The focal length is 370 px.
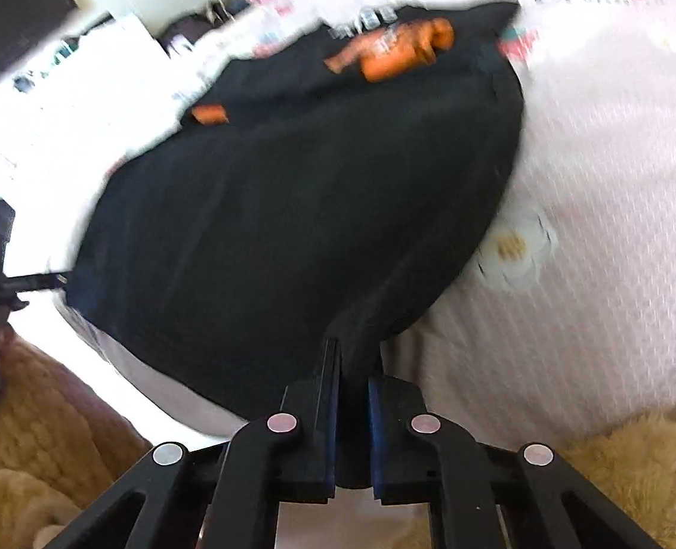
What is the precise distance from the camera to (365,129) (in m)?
0.219

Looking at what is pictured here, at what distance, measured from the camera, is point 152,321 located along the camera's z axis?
223mm

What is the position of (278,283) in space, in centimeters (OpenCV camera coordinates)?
(-2.9, 0.4, 17.9)

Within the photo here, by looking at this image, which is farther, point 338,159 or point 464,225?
point 338,159

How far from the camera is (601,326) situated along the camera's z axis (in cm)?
10.8

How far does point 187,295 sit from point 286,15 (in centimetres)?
71.8

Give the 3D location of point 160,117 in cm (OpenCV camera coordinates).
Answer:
(-30.6, -26.5, 53.2)

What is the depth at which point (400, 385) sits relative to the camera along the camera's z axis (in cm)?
9.6

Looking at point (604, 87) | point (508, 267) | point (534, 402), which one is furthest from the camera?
point (604, 87)

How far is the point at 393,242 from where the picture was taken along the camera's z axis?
161mm

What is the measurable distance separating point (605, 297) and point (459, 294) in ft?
0.201

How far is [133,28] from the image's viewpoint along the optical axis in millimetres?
1355

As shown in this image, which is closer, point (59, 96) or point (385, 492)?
point (385, 492)

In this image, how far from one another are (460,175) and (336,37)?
358 mm

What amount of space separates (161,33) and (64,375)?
2021 mm

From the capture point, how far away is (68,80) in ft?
3.859

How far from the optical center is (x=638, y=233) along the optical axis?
11.0 cm

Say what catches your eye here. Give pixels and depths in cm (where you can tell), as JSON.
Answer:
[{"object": "dark screen", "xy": [6, 21]}, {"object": "shirt", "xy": [295, 202], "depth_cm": 20.4}]
